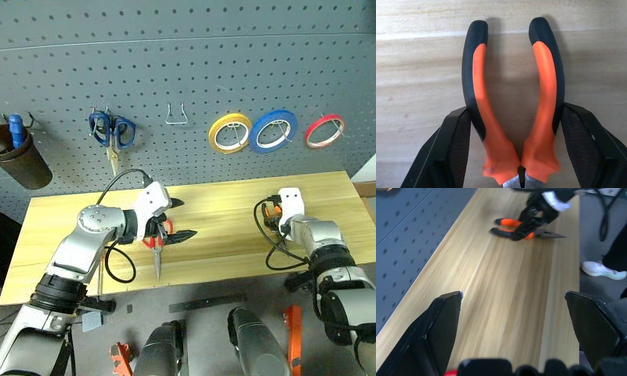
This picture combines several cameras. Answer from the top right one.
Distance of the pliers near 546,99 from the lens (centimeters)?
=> Roughly 9.5 cm
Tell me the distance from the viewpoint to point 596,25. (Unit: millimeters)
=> Roughly 116 mm
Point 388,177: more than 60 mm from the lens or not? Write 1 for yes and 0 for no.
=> 1
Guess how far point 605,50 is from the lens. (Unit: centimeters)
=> Roughly 11.6 cm
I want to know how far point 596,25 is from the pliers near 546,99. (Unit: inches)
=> Roughly 2.6 in
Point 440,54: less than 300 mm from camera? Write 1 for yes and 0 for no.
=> 1
